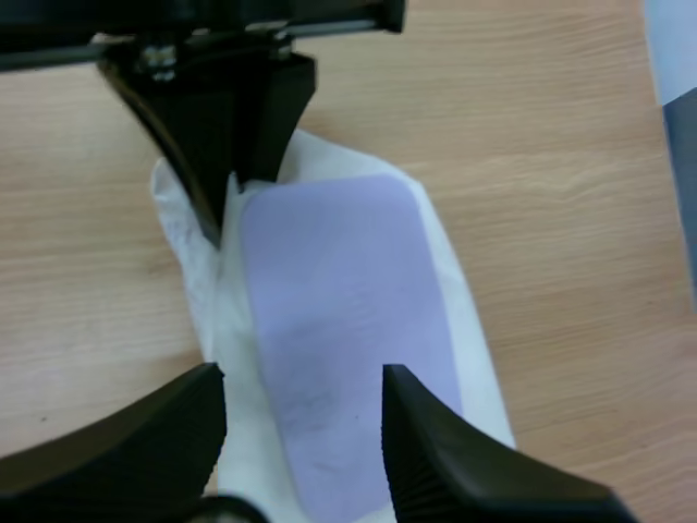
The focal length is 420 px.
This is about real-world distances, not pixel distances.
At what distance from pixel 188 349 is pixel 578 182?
0.246m

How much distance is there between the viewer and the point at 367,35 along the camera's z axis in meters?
0.237

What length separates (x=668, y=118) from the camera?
0.280 meters

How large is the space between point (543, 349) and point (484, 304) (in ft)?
0.154

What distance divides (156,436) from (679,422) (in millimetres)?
311

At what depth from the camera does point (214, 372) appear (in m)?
0.126

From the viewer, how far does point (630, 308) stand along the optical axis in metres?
0.264

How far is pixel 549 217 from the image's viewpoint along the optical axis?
255mm

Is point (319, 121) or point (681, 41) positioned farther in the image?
point (681, 41)

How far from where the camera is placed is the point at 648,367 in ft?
0.864

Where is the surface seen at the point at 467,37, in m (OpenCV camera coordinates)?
(0.070, -0.138, 0.252)

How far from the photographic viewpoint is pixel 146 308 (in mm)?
200

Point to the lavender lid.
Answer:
(343, 317)

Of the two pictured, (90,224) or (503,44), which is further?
(503,44)

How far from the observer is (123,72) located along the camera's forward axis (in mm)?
113

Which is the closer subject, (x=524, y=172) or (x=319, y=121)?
(x=319, y=121)

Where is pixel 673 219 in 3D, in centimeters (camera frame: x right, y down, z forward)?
(21.4, -3.1, 27.7)

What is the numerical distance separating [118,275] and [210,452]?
11.5 centimetres
